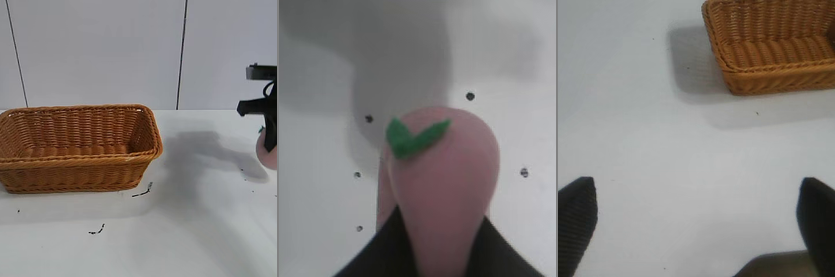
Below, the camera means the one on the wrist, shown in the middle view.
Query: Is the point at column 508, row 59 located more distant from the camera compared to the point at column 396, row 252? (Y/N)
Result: Y
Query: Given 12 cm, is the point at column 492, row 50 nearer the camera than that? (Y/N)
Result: N
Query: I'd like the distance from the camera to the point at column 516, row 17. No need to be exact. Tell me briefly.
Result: Close to 25 cm.
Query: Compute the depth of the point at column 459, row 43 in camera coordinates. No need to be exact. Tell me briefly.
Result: Approximately 26 cm.
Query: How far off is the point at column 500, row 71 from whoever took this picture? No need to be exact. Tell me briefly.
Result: About 26 cm from the camera.
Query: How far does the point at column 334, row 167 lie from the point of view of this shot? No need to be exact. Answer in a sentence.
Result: It's about 28 cm away.
